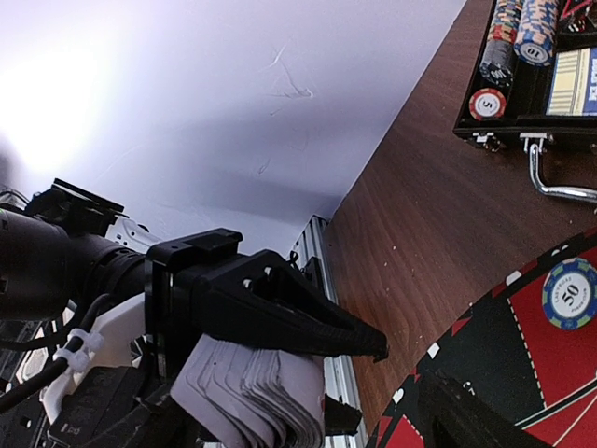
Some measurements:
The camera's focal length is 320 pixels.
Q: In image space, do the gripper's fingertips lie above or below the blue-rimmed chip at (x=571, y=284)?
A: Below.
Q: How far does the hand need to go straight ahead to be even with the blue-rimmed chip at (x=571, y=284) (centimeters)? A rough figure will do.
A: Approximately 5 centimeters.
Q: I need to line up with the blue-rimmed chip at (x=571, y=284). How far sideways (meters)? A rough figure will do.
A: 0.15 meters to the right.
